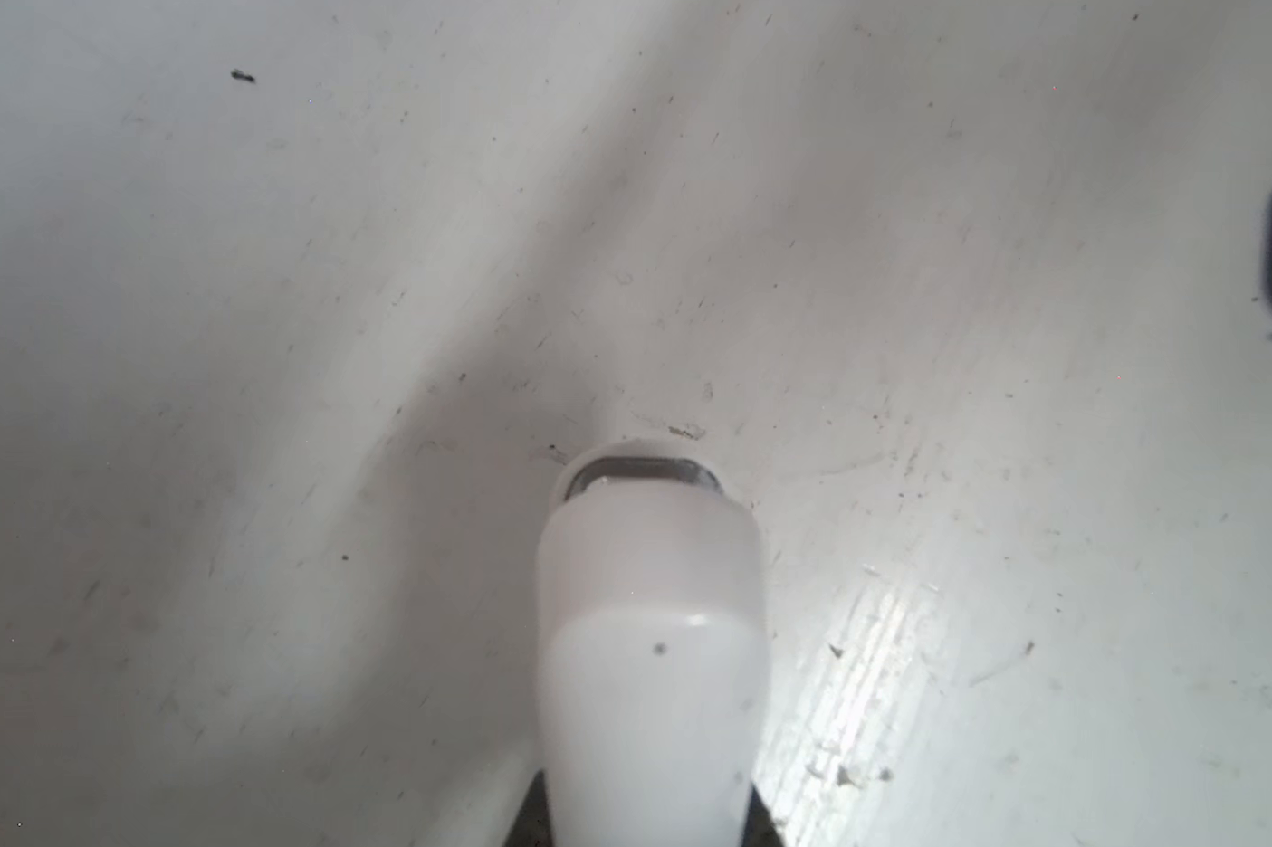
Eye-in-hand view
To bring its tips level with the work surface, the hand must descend 4.0 cm.
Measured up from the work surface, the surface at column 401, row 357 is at 0.0 cm.
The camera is 14.1 cm above the work surface.
